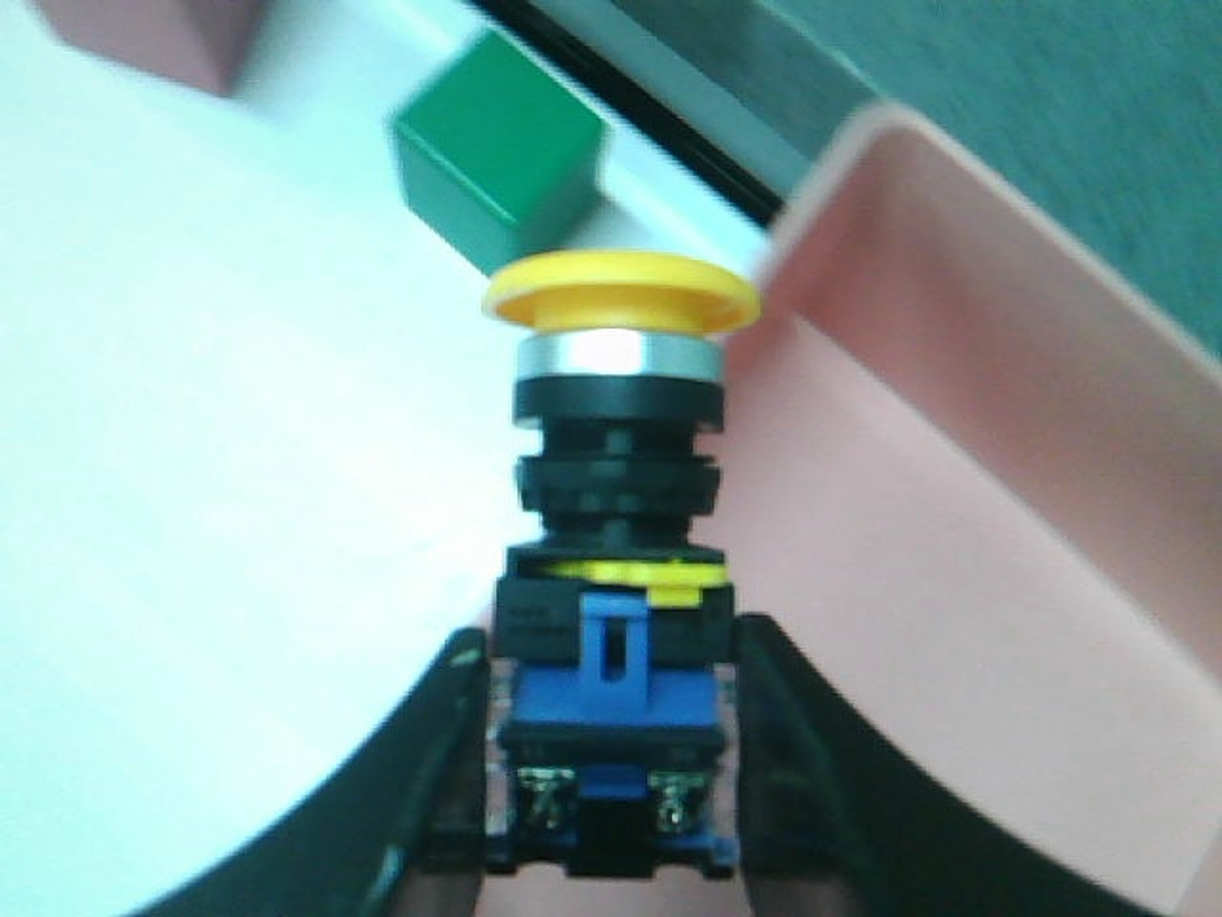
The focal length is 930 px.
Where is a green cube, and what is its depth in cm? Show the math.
Location: (499, 148)
Endpoints: (426, 89), (574, 227)
Apparent size = √((574 - 426)² + (227 - 89)²) = 202 px
True size ≈ 6.3 cm
Depth = focal length × true size / apparent size = 930 × 6.3 / 202 = 29.0 cm
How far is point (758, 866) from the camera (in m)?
0.077
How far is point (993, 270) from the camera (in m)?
0.244
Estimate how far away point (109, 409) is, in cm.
28.4
